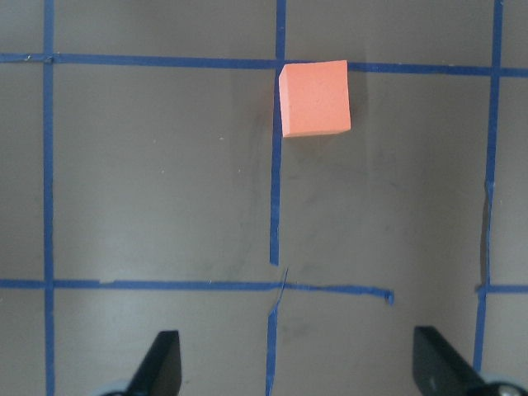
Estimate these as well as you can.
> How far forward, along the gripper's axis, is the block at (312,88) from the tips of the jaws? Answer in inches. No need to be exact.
Approximately 8 inches
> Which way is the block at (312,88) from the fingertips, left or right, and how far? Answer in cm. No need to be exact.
Right by 3 centimeters
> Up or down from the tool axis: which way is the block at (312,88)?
Up
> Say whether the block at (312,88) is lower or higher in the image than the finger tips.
Higher
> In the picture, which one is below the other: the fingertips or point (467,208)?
The fingertips
